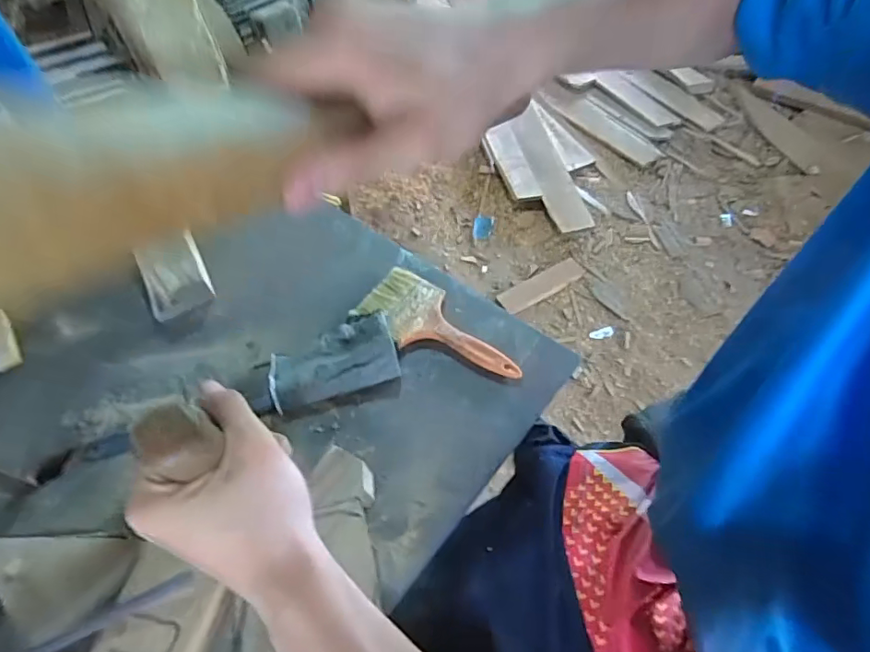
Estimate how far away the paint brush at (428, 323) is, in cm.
56.1
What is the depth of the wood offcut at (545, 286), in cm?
162.5
